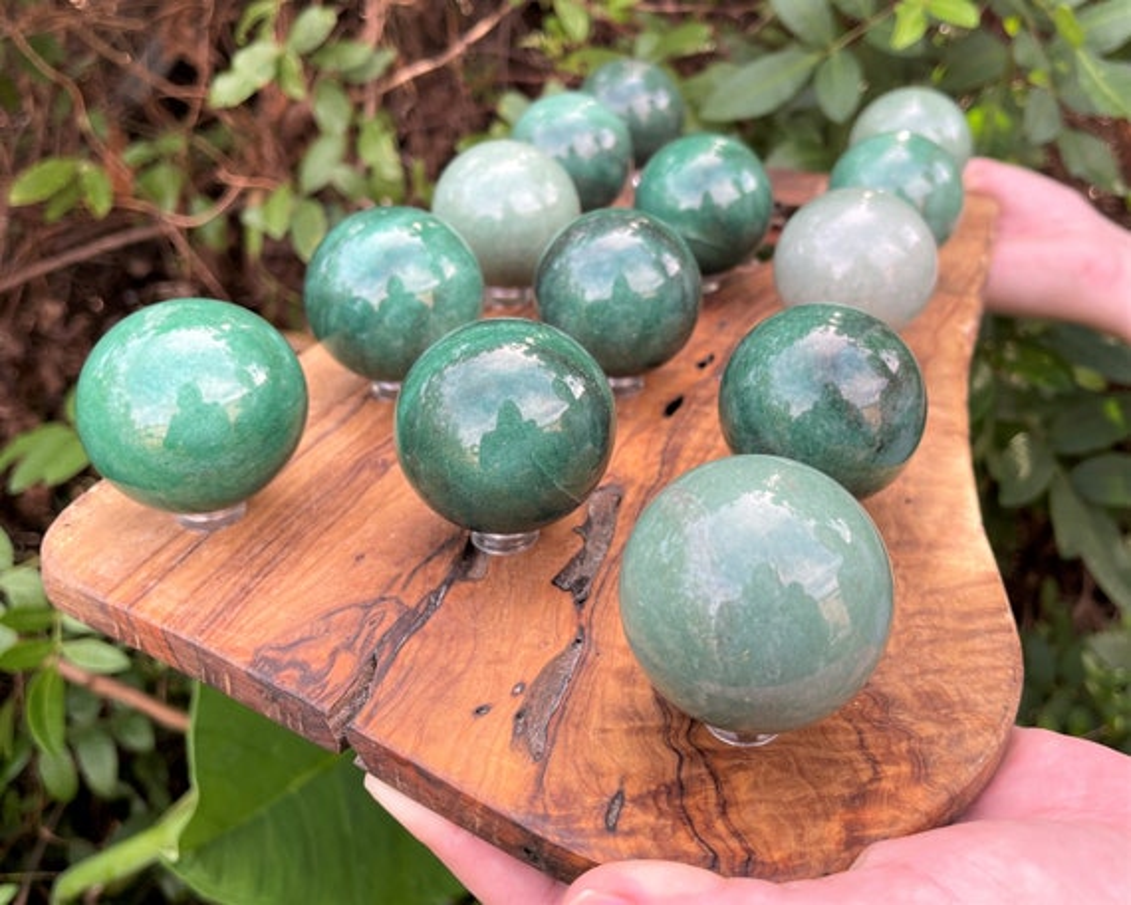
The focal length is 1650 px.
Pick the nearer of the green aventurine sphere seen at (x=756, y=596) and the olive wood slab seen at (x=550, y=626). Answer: The green aventurine sphere
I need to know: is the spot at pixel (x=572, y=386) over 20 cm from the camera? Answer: Yep
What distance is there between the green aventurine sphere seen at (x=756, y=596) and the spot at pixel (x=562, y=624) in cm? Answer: 6.4 cm
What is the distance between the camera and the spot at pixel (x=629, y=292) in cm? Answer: 41.5 cm
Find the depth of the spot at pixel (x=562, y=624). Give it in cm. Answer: 36.6 cm
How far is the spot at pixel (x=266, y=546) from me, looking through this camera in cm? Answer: 38.4 cm
